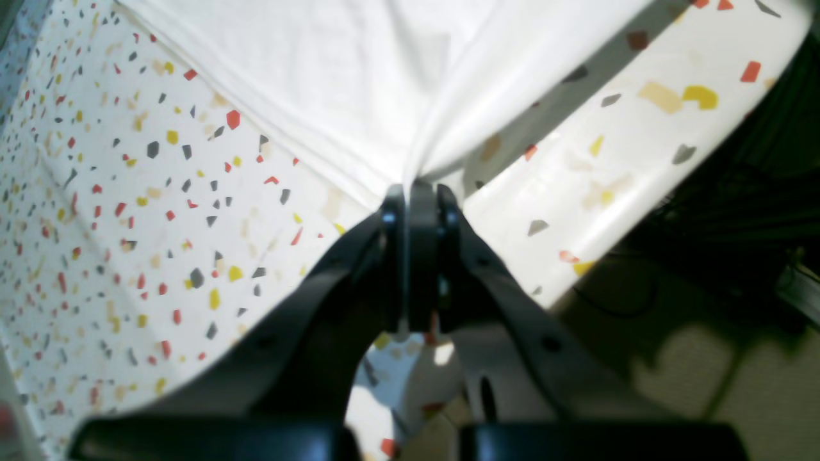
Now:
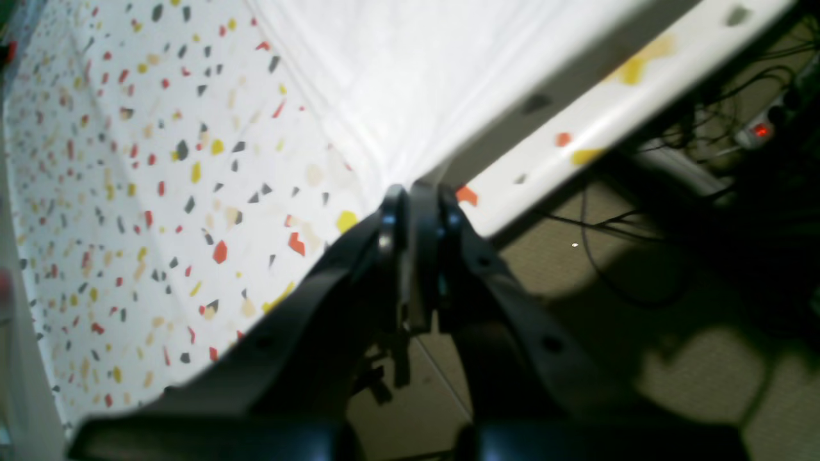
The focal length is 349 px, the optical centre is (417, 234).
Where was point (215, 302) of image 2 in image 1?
hidden
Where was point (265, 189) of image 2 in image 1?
hidden
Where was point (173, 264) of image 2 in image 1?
hidden
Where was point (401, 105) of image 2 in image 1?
hidden
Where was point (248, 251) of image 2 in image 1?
hidden
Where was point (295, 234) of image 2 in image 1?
hidden
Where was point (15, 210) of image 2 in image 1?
out of view
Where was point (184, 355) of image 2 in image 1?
out of view
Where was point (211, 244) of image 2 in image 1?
hidden
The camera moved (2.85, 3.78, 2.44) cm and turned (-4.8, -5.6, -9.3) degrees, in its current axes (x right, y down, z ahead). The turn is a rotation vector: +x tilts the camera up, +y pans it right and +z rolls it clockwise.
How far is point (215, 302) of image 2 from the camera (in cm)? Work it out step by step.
In image 1: hidden, so can't triangulate
Estimated depth: about 21.2 cm
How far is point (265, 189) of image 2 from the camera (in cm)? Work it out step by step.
In image 1: hidden, so can't triangulate
Estimated depth: about 19.5 cm
